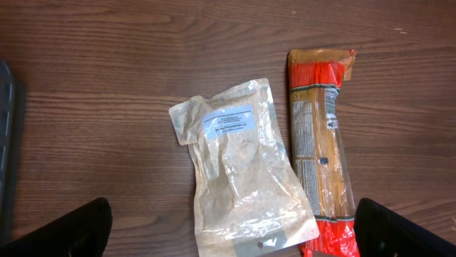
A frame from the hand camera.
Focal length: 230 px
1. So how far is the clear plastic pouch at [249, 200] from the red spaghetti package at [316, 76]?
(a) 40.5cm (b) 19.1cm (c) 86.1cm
b
